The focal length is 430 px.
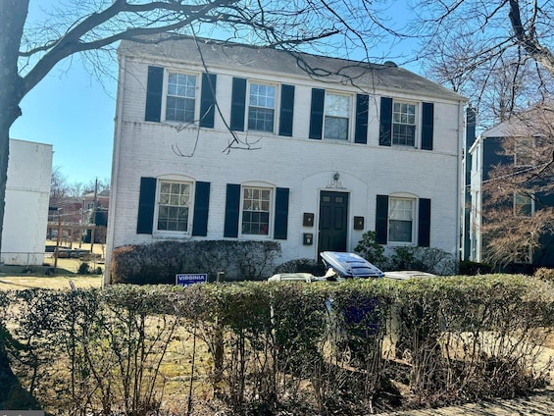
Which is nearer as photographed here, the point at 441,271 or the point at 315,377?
the point at 315,377

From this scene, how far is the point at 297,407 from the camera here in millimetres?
4041

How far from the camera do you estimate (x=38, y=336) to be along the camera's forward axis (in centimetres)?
345

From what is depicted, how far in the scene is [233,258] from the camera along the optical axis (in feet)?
40.3

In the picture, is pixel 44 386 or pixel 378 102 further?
pixel 378 102

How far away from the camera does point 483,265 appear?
15185 millimetres

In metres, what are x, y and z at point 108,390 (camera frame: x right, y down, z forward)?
(-1.40, 1.51, 3.62)

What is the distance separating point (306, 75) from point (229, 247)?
588 cm

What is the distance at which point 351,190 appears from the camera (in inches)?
543

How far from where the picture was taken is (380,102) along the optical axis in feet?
46.0

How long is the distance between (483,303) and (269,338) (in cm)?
246

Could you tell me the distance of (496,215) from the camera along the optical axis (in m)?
16.3

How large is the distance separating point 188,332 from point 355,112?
11.5 m

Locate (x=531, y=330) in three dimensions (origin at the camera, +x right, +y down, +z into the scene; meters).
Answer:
(2.87, 1.37, 4.84)

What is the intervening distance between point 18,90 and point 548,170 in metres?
13.1

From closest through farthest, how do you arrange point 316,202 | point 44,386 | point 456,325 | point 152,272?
point 44,386 → point 456,325 → point 152,272 → point 316,202

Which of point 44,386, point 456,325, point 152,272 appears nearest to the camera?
point 44,386

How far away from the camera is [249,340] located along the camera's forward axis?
3875mm

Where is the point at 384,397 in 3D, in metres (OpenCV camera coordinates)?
(1.11, 1.95, 4.46)

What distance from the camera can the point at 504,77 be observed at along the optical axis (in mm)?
8254

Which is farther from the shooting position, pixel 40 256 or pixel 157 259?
pixel 40 256

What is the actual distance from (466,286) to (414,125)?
10821 millimetres

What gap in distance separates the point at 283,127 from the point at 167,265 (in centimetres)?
539
